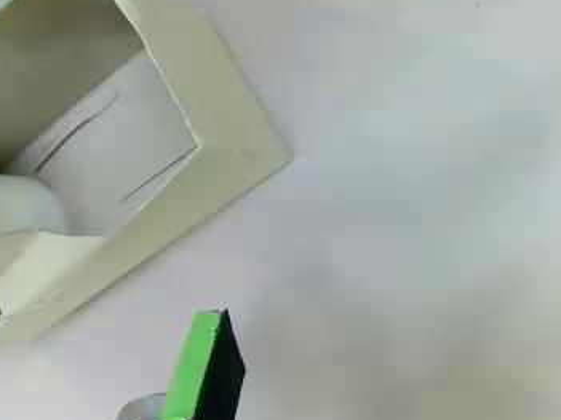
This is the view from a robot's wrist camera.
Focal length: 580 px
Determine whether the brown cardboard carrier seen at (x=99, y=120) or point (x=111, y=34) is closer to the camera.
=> point (x=111, y=34)
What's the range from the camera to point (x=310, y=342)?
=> roughly 24.7cm
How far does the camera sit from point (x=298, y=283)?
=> roughly 24.8cm
